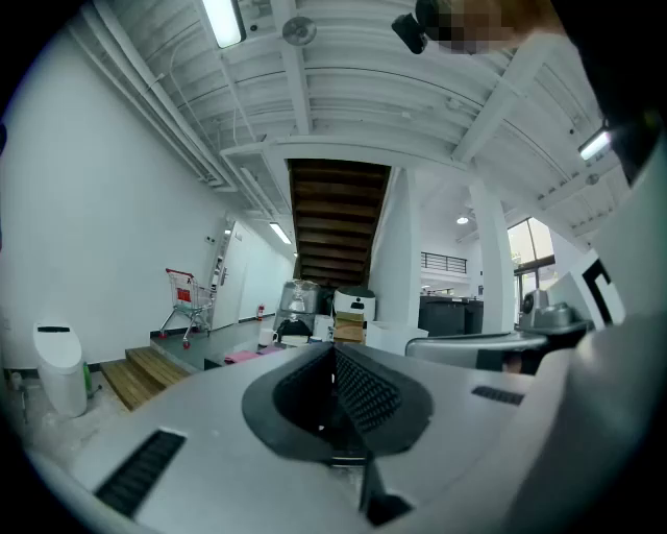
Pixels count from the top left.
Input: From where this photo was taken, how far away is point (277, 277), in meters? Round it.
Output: Approximately 5.20 m.
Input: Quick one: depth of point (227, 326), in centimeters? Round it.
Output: Approximately 262 cm.
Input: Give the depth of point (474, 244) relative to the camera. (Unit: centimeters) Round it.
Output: Approximately 543 cm.
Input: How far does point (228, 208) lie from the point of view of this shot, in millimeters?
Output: Approximately 2460 mm.
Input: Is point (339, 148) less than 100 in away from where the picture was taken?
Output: Yes.
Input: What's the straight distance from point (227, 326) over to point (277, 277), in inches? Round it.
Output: Approximately 107 in.
